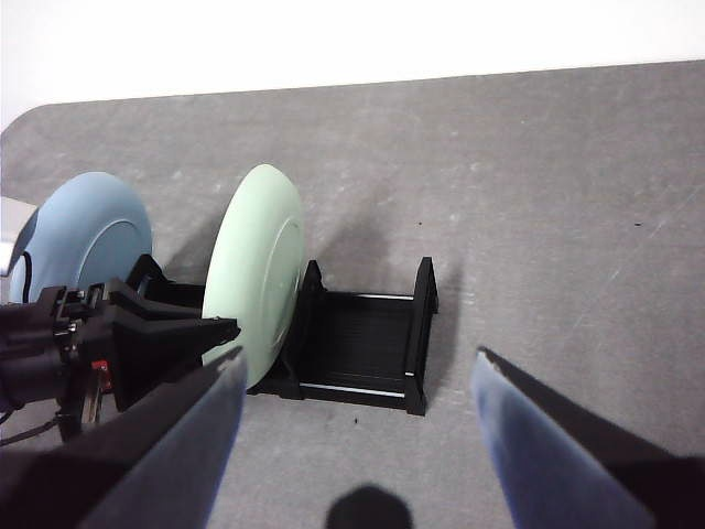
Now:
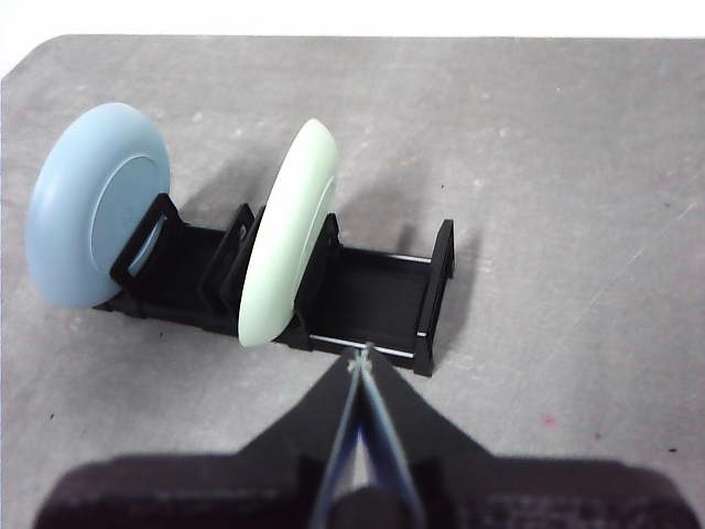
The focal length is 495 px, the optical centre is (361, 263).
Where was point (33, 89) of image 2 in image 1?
[14, 160]
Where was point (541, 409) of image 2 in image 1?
hidden
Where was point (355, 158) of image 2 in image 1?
[333, 202]
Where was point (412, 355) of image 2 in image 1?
[403, 395]
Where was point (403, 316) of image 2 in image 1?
[391, 356]
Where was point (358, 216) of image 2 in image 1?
[340, 259]
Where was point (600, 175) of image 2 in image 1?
[571, 201]
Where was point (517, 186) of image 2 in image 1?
[492, 218]
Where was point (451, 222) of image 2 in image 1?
[429, 258]
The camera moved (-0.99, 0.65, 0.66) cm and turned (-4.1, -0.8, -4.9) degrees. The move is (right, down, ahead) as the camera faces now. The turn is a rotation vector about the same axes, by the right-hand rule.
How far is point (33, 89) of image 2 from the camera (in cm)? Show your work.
In image 1: (14, 160)
Lens distortion: small
Without the rotation = (14, 160) rotated by (4.1, 0.8, 4.9) degrees = (29, 94)
Disparity in y = 94 − 89 = 5 px, too small to triangulate
Depth by eye ≈ 82.6 cm
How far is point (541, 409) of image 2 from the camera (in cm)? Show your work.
In image 1: hidden, so can't triangulate
Depth by eye ≈ 41.0 cm
